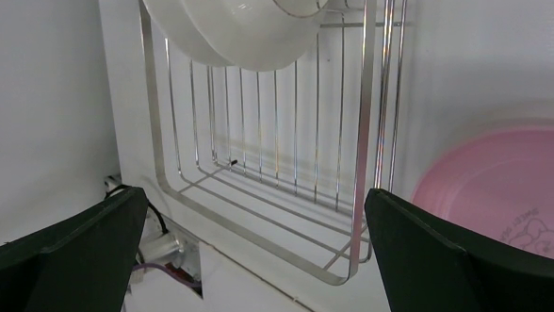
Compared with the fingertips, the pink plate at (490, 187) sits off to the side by 7.6 inches to the right.
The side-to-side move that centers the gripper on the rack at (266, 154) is 0.6 inches to the right.
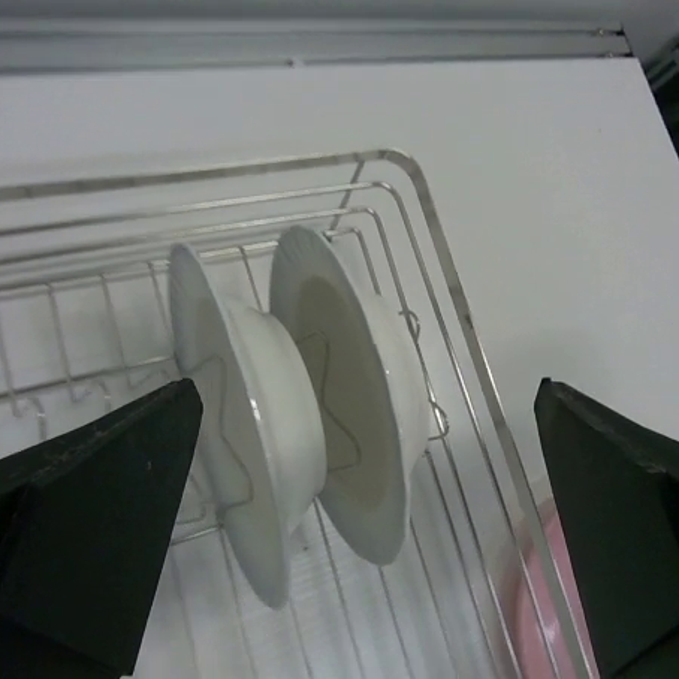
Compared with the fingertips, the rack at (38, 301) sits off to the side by 8.4 inches to the left.
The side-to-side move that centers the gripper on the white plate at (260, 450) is 1.6 inches to the left.
